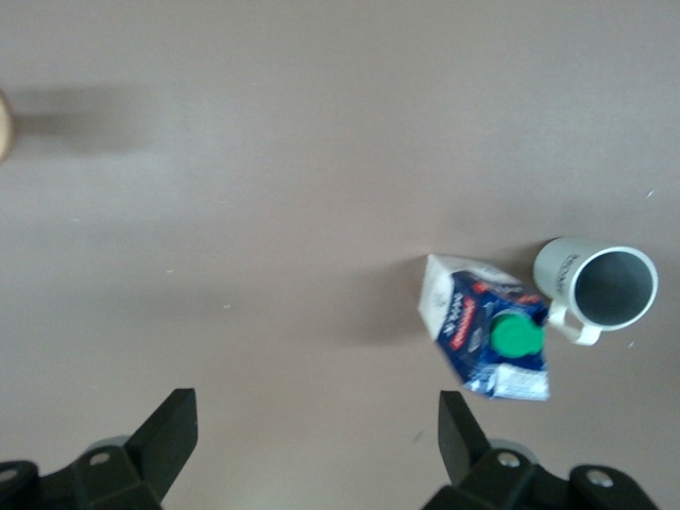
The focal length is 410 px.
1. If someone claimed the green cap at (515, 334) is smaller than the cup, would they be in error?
No
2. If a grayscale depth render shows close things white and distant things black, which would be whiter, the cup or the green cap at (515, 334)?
The green cap
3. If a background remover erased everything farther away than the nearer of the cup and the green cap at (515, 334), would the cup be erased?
Yes
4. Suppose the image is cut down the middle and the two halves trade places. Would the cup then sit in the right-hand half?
No
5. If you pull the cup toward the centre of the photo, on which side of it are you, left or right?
Left
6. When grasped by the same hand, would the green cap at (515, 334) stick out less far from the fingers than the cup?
Yes
